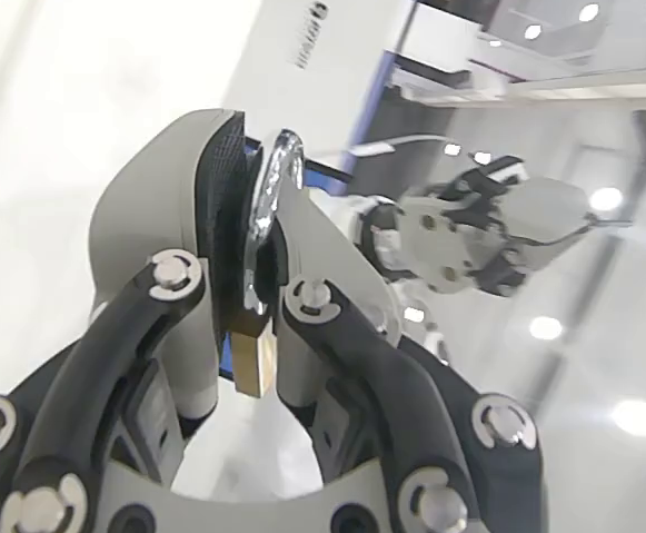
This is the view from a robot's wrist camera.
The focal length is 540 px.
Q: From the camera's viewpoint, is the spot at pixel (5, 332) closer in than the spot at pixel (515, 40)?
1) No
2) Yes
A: 2)
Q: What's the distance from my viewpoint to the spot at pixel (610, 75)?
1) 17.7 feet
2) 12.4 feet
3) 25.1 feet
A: 3)
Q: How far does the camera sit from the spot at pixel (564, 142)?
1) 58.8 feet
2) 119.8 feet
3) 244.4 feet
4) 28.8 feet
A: 4)
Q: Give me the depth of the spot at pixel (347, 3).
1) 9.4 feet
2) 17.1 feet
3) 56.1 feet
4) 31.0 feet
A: 1)
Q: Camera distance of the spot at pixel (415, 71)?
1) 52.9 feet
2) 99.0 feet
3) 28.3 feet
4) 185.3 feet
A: 3)
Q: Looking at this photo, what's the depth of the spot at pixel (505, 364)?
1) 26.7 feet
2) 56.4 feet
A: 1)
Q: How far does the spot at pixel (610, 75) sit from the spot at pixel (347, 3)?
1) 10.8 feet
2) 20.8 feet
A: 2)
